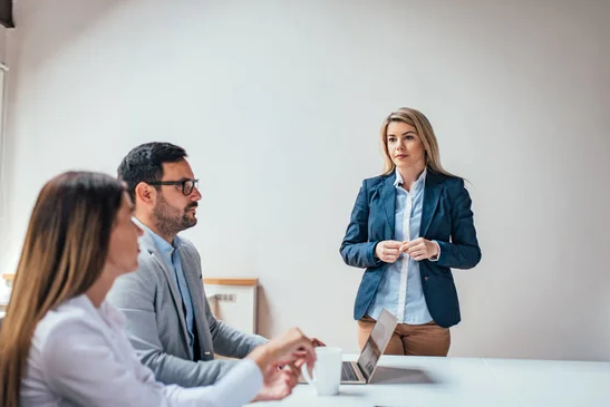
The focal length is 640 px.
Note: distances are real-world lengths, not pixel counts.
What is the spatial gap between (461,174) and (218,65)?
1.56 meters

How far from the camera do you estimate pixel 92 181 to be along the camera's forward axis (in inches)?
42.0

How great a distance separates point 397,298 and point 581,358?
5.93 feet

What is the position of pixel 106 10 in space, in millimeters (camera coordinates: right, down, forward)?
(-1206, -1172, 3868)

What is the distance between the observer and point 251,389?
3.76 ft

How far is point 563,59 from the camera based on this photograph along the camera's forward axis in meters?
3.64

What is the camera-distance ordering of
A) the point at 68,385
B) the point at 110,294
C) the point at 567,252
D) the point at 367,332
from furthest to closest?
the point at 567,252
the point at 367,332
the point at 110,294
the point at 68,385

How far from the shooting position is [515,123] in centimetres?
363

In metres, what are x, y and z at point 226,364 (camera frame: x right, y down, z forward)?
(-0.17, 0.36, 1.43)

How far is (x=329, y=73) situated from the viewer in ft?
12.3

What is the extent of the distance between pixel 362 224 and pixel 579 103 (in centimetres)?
182

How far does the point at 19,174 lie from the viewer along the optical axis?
3.85 meters

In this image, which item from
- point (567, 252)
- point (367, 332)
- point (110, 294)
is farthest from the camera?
point (567, 252)

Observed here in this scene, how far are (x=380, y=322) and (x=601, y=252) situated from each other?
2.33 metres

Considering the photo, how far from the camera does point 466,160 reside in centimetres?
364

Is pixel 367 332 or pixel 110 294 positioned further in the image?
pixel 367 332

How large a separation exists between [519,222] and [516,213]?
0.17ft

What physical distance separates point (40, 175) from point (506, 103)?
2.78m

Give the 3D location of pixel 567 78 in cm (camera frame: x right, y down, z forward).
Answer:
(148, -70, 363)

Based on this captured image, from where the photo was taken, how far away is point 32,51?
3883 mm

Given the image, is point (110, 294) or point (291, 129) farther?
point (291, 129)

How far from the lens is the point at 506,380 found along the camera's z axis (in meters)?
1.70

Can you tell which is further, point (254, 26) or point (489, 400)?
point (254, 26)
